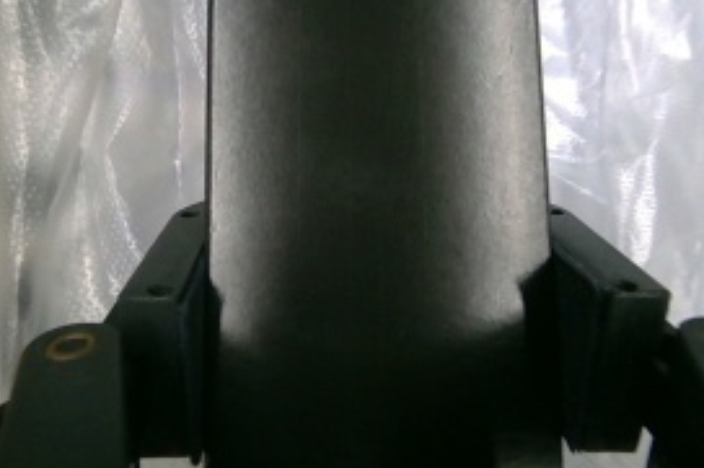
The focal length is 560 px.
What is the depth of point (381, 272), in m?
0.079
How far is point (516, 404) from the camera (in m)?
0.077
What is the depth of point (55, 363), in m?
0.063
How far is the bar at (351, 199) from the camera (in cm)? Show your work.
Physical size ≈ 4.8 cm
Edge pixels: (213, 199), (547, 199)
Apparent size = 547 - 213 = 334 px
Distance = focal length · physical size / apparent size = 560 · 4.8 / 334 = 8.0 cm
